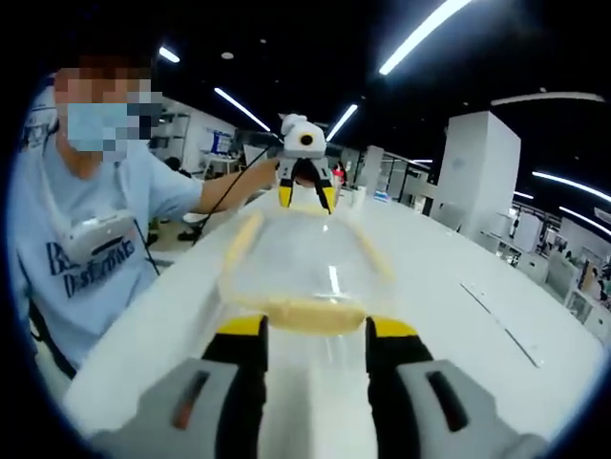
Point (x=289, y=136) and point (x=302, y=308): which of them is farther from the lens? I'd go with point (x=289, y=136).
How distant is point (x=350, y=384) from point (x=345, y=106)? They're about 5082 mm apart.
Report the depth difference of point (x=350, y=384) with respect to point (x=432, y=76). Depth difference is -1810 mm.
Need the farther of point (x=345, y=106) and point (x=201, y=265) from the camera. Looks like point (x=345, y=106).
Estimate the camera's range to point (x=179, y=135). Depth: 3849 mm.
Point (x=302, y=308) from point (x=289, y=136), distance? Straight line: 316 mm.
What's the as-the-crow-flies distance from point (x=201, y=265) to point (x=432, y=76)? The distance is about 3482 mm.
